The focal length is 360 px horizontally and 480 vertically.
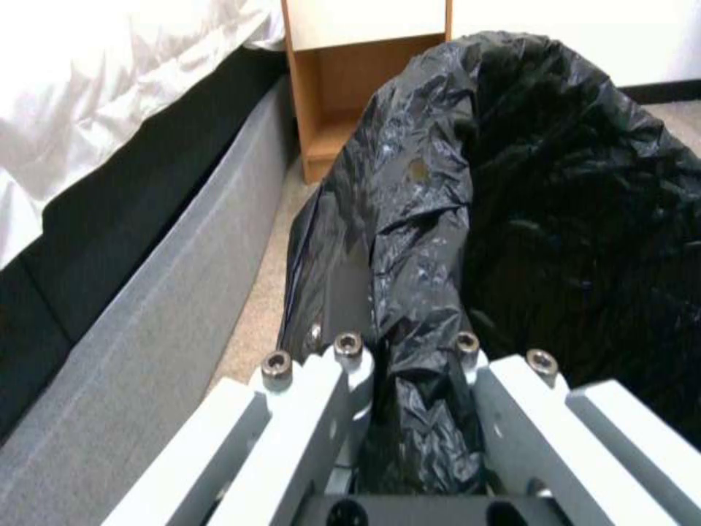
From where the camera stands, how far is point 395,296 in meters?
0.097

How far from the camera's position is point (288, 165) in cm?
110.5

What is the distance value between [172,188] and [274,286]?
25.6 cm

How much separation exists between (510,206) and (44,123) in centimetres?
36.4

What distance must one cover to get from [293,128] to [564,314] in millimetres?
1069

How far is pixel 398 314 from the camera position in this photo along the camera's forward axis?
0.310 ft

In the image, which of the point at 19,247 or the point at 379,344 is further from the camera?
the point at 19,247

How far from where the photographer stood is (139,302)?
18.05 inches

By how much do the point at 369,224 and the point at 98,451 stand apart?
0.429 m

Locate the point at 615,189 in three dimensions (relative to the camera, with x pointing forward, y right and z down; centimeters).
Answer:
(18.4, 13.8, -2.8)

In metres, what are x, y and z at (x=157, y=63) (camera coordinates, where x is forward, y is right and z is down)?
(0.456, -0.245, -0.191)

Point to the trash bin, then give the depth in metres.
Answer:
(526, 220), 0.199 metres

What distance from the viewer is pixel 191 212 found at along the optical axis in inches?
23.35

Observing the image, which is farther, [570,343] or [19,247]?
[19,247]

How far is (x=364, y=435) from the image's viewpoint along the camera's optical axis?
0.094 meters

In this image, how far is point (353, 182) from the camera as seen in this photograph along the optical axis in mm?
133

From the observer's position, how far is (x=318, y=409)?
7.5 centimetres

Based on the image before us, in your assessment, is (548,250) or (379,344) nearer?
(379,344)
